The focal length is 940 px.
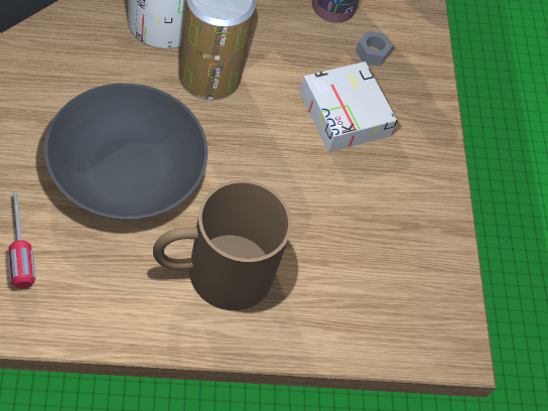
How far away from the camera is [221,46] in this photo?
0.902m

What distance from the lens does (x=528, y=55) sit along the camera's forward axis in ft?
6.364

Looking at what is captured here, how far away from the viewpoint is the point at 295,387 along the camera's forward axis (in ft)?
4.934

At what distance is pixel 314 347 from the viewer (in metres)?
0.857

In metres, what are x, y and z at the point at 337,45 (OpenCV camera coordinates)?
(0.070, -0.175, 1.042)

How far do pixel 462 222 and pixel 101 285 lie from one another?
1.190ft

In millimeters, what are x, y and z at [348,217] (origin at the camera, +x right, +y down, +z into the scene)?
(72, 11, 932)

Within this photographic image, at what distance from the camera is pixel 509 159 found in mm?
1800

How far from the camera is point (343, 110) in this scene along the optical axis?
3.153 feet

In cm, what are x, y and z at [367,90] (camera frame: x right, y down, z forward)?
(9.5, -11.9, 97.9)

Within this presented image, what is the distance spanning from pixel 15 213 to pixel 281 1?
396 mm

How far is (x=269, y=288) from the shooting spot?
0.865 meters

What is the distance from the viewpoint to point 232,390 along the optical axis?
1.484m

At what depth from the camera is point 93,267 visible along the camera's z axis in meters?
0.861
